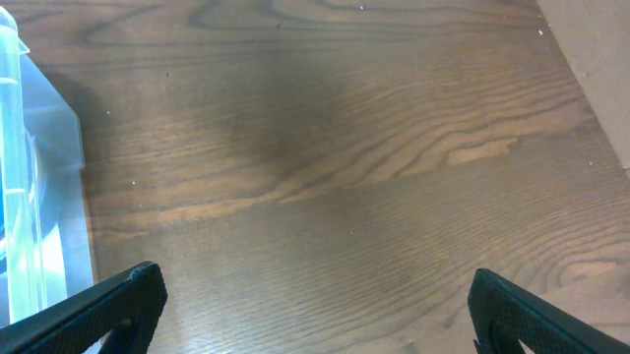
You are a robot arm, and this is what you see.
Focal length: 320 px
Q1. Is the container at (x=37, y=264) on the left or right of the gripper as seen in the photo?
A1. Left.

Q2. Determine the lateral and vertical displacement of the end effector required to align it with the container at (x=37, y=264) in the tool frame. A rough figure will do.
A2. Left by 17cm and down by 6cm.

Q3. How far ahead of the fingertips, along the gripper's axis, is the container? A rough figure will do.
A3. 8cm.

